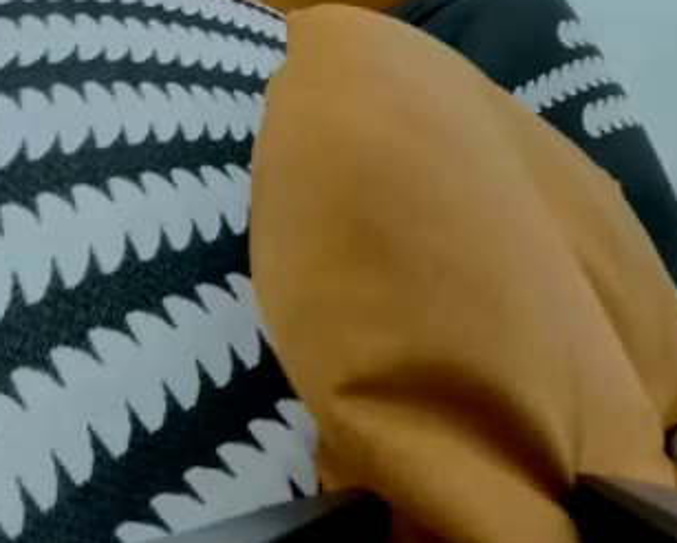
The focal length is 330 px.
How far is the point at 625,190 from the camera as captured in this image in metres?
0.311

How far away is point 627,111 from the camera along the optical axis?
308mm

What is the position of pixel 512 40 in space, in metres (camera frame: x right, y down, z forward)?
(0.201, -0.322, 0.366)

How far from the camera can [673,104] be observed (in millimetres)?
294

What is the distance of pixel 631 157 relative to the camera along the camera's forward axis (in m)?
0.308

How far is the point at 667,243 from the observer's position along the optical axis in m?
0.291

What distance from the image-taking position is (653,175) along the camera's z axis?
0.300 meters

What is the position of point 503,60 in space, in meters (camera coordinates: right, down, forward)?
(0.191, -0.290, 0.373)

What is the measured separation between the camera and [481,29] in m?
0.382

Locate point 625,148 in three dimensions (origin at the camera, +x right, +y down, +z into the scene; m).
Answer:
(0.344, -0.178, 0.310)

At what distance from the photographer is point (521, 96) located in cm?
36.8

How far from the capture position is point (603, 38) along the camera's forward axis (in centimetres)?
34.6
